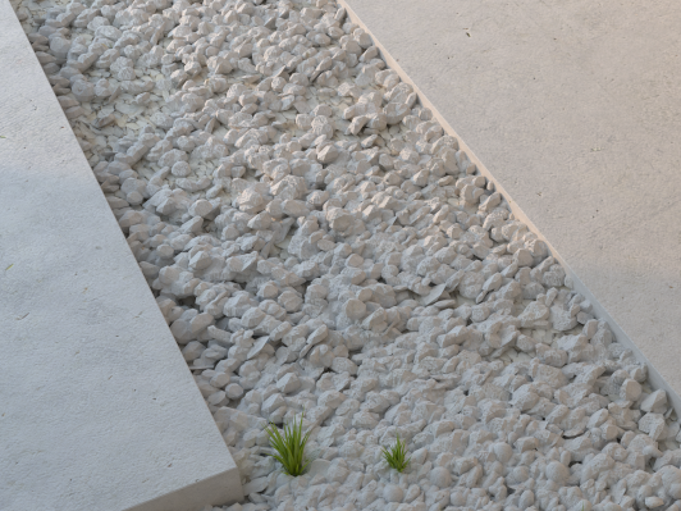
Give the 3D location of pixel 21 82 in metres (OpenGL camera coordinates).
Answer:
(-0.79, 0.42, -2.89)

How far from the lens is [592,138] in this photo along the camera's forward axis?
8.91ft

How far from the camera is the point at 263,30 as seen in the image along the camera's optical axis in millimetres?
3152

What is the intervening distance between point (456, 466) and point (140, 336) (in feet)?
2.23

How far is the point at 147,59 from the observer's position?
10.2 ft

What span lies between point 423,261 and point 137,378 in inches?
26.5

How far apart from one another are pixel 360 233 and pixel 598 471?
0.80 metres

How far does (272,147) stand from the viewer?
2.75 metres

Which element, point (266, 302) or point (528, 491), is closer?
point (528, 491)

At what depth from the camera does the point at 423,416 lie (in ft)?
7.08

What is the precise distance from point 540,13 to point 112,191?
1.24 meters

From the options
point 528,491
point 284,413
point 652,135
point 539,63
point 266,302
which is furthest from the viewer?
point 539,63

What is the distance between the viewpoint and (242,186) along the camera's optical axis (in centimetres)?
266

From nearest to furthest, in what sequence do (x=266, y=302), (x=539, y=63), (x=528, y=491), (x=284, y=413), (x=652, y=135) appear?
1. (x=528, y=491)
2. (x=284, y=413)
3. (x=266, y=302)
4. (x=652, y=135)
5. (x=539, y=63)

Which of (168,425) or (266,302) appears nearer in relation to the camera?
(168,425)

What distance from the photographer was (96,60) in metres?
3.12

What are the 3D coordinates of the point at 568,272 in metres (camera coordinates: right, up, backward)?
(0.49, -0.04, -2.42)

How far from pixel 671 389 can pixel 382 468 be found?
58 cm

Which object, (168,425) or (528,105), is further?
(528,105)

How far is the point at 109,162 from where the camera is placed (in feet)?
9.24

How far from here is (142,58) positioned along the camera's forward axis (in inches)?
123

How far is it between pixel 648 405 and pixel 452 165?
0.82 metres

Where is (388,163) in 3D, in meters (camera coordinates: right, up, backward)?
(0.11, 0.22, -2.75)
